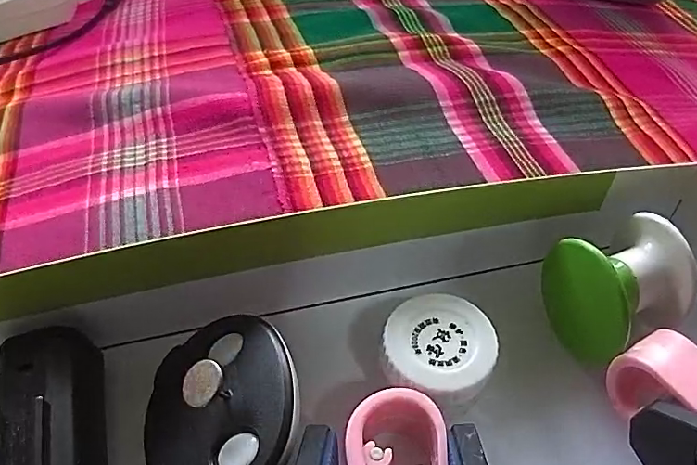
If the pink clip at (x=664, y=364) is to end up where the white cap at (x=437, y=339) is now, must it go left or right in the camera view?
left
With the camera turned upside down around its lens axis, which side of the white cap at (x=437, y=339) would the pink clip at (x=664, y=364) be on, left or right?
left
